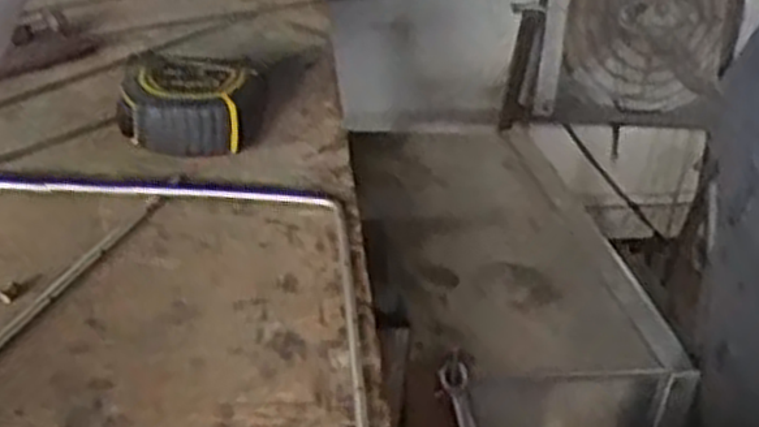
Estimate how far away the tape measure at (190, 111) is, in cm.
53.5
